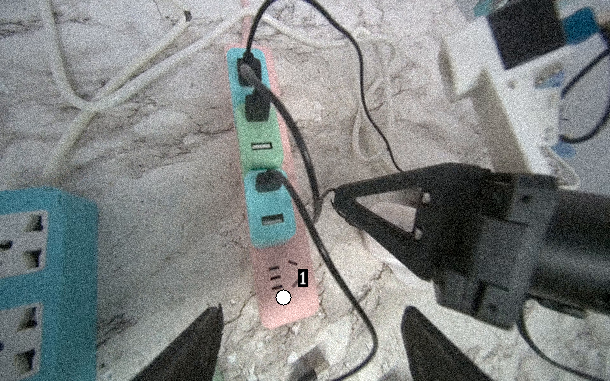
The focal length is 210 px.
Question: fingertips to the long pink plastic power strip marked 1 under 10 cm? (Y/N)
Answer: Y

